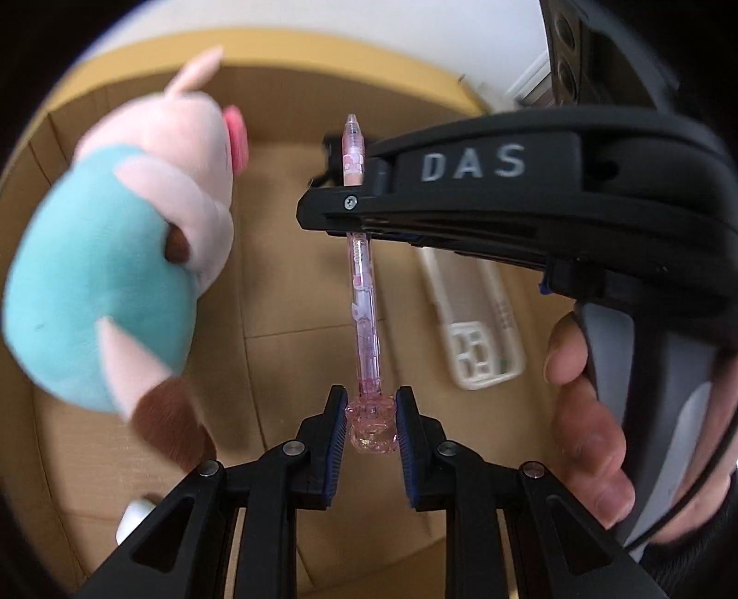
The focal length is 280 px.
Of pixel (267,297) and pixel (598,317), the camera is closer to pixel (598,317).
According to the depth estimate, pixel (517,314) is 258 mm from the camera.
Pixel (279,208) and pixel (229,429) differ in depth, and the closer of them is pixel (229,429).
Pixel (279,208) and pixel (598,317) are 203 mm apart.
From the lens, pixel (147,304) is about 68 mm away.
